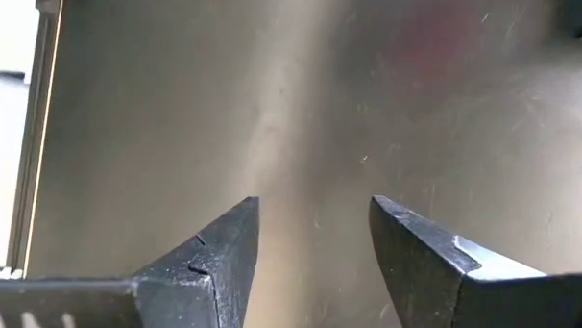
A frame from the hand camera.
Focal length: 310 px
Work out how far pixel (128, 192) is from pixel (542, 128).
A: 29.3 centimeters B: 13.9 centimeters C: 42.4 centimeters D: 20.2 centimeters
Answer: C
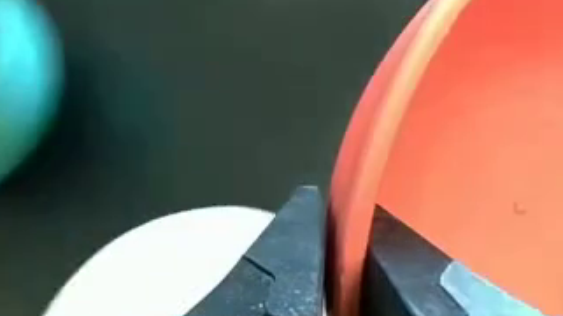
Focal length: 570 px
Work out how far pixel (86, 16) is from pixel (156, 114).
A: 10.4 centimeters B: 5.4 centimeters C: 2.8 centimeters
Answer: A
